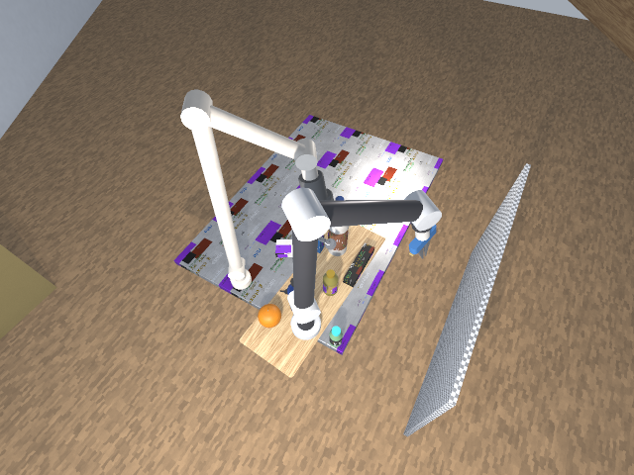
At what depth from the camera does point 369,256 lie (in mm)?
1381

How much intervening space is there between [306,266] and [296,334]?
16.75 inches

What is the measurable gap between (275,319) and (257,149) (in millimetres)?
1809

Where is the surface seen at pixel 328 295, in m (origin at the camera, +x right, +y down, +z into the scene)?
(0.043, 0.216, 1.325)

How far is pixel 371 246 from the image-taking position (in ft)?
4.62

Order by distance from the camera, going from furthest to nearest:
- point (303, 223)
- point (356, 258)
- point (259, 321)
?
point (356, 258), point (259, 321), point (303, 223)

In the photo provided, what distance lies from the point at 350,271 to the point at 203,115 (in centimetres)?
80.4

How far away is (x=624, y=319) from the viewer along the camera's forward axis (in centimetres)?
188.2

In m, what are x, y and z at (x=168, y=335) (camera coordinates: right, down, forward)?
(-0.782, 0.520, 1.875)

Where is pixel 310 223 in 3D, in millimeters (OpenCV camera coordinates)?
(-13, -29, 726)

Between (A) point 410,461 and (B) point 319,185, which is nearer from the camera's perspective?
(B) point 319,185

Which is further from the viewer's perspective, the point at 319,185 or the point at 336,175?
the point at 336,175

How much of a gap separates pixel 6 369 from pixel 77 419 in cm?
50.5

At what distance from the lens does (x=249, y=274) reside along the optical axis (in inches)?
53.02

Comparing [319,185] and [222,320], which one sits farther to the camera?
[222,320]

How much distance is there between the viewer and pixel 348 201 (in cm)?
82.5

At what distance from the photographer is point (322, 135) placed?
6.133 ft

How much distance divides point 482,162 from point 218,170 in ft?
7.46

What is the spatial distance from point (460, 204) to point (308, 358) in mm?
1419

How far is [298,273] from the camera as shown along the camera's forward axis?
916mm

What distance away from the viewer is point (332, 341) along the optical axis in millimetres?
1182

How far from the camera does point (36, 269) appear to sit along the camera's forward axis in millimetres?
2129

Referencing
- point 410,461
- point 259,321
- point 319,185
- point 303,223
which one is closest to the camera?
point 303,223
